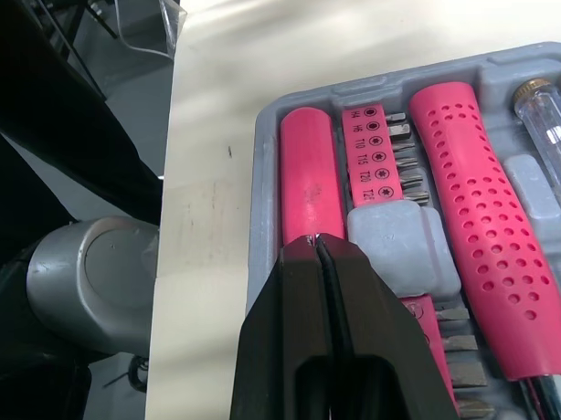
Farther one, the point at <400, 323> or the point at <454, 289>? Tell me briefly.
Probably the point at <454, 289>.
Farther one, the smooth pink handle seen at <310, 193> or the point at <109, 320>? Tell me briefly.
Probably the point at <109, 320>.
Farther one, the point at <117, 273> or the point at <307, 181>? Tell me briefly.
Probably the point at <117, 273>.
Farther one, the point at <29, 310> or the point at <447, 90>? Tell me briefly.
Probably the point at <29, 310>.
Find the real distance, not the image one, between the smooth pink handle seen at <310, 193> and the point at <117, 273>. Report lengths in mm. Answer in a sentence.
It comes to 198 millimetres.
